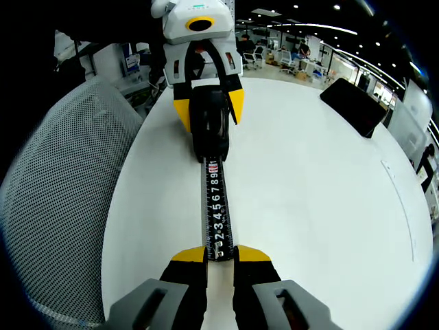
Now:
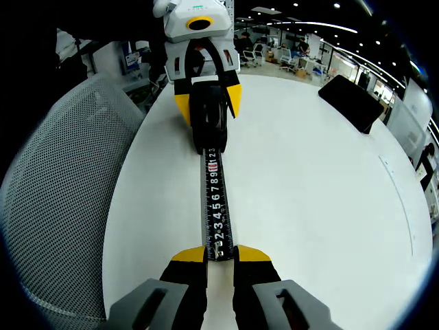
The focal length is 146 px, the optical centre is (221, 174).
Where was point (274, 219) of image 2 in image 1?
[276, 228]
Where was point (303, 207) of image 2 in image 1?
[306, 215]
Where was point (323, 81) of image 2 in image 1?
[323, 83]
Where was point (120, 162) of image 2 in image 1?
[119, 166]
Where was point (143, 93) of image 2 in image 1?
[143, 96]
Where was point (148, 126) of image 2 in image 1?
[147, 130]
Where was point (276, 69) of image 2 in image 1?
[277, 71]
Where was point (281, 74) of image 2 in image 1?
[282, 77]
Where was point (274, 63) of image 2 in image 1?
[274, 65]
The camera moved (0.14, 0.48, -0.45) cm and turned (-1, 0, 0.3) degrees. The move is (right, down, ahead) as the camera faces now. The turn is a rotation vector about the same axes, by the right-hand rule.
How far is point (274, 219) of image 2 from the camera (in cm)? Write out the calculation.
Same point in image 1: (276, 228)
Lens distortion: too large to triangulate
Depth by eye ≈ 13.6 cm
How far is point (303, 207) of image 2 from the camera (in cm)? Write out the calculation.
Same point in image 1: (306, 215)
Lens distortion: too large to triangulate
Depth by eye ≈ 14.0 cm
